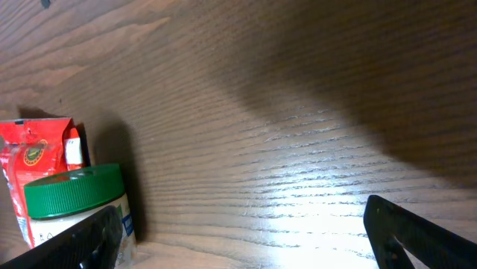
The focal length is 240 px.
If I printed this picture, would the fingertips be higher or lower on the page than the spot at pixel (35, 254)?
higher
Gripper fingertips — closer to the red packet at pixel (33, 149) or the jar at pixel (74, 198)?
jar
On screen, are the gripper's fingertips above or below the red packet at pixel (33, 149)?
below
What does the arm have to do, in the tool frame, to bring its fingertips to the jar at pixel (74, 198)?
0.114 m to the left, 0.040 m down, 0.062 m forward
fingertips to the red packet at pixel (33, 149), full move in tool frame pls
0.200 m to the left, 0.041 m down, 0.134 m forward
